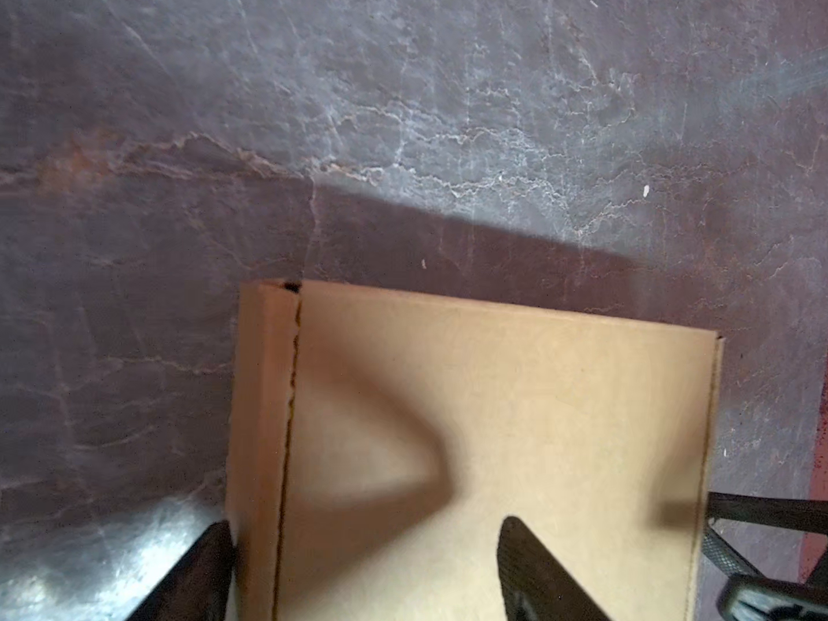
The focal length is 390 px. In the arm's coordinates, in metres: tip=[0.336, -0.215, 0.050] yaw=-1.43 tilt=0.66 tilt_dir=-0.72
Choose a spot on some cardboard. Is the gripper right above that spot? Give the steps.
Cardboard: pixel (425, 416)
Spot straight below the gripper: (361, 545)
Offset right in the picture ≈ 0.016 m
Offset up in the picture ≈ 0.028 m
Picture right, in the arm's axes = (cos(yaw), sin(yaw)) = (cos(-1.43), sin(-1.43)) = (0.140, -0.990)
Picture up, in the arm's axes = (-sin(yaw), cos(yaw)) = (0.990, 0.140)
Move = offset right * picture right + offset up * picture up = 0.016 * (0.140, -0.990) + 0.028 * (0.990, 0.140) = (0.030, -0.012) m
New position = tip + move = (0.336, -0.215) + (0.030, -0.012) = (0.366, -0.227) m
Length of the move = sqrt(0.030^2 + (-0.012)^2) = 0.032 m
Lined up (within 0.02 m)? 0.032 >= 0.02, so no
